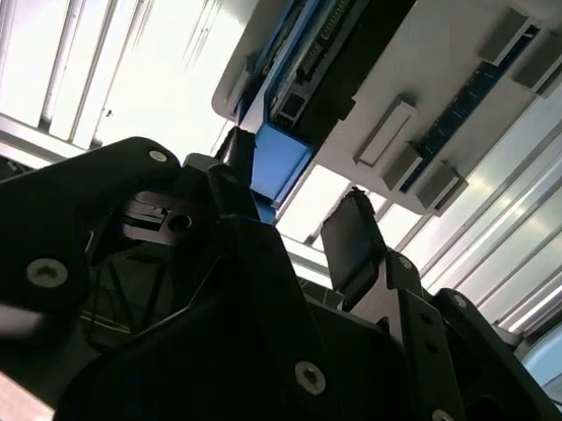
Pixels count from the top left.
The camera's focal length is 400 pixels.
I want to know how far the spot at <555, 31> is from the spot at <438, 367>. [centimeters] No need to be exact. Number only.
29
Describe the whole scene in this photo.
A black gripper with two fingers reaches in from the lower part of the view. Beyond it is a light grey fixture with raised blocks and a dark slot, along with a bright blue part and some electronic-looking boards. Shiny, ribbed metal rails run diagonally across the background.
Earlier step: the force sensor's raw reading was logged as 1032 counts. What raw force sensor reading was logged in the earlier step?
The logged reading was 1032 counts.
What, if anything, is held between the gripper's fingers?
Nothing appears to be held; the fingers are open.
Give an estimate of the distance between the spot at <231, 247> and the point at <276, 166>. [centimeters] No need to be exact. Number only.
7
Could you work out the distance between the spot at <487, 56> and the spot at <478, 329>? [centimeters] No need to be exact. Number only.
23
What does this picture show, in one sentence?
It shows a black robot gripper over a work area with a grey fixture, a blue part, circuit-board-like pieces and silvery metal rails.
